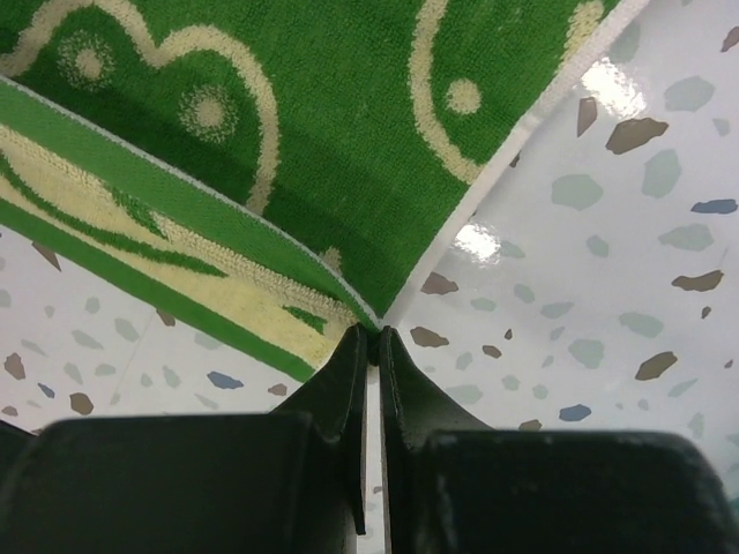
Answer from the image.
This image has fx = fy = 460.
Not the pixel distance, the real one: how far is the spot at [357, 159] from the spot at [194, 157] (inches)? 2.4 in.
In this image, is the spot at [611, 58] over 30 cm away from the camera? No.
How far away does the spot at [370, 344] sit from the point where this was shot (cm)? 13.4 cm.
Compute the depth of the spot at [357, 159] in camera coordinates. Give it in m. 0.169 m.
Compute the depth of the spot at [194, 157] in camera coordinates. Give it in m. 0.171 m.
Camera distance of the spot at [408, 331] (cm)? 21.9 cm.
